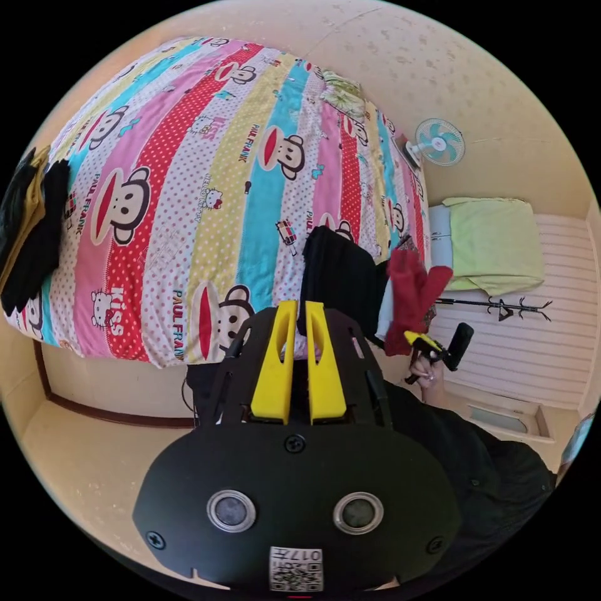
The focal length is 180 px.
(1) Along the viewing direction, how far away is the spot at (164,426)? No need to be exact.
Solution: around 29 inches
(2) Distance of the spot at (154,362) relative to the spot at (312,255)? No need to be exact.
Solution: around 19 inches
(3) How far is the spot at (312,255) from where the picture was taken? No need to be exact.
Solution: around 18 inches
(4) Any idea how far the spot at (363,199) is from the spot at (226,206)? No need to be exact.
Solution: around 21 inches
